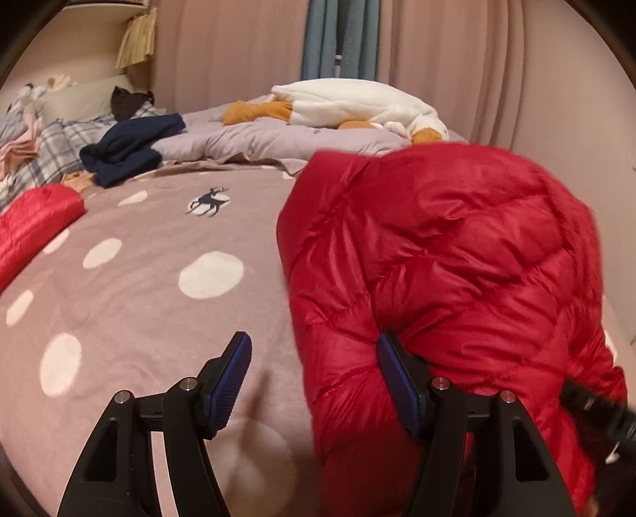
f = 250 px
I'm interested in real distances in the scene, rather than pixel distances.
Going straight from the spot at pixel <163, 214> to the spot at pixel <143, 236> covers 6.4 centimeters.
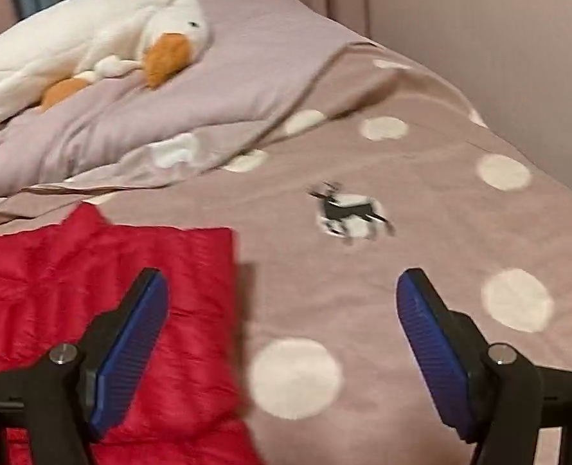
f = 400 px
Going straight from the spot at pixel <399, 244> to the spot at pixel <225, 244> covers 16.3 centimeters.
